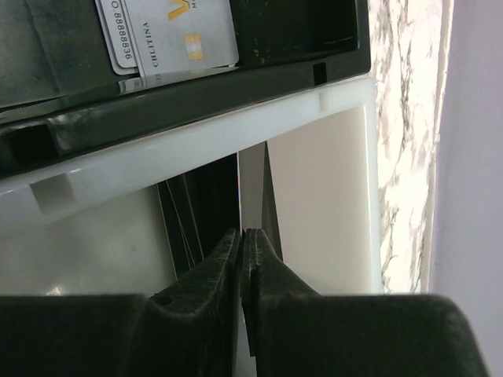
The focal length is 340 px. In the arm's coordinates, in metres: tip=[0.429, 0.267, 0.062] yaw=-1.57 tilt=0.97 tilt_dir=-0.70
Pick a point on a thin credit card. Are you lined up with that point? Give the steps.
Thin credit card: pixel (182, 29)
Spot straight below the gripper: (216, 223)
Offset right in the image ≈ -0.004 m
Offset up in the image ≈ 0.089 m
Image right, in the arm's axes = (cos(yaw), sin(yaw)) = (cos(-1.57), sin(-1.57)) = (0.001, -1.000)
Image up, in the arm's axes = (-sin(yaw), cos(yaw)) = (1.000, 0.001)
Move = offset right × image right + offset up × image up = -0.004 × (0.001, -1.000) + 0.089 × (1.000, 0.001) = (0.089, 0.004) m
Goal = tip + move = (0.429, 0.267) + (0.089, 0.004) = (0.518, 0.271) m
Length of the move = √(0.089² + 0.004²) = 0.089 m
Lined up (within 0.02 m)? 0.089 ≥ 0.02, so no
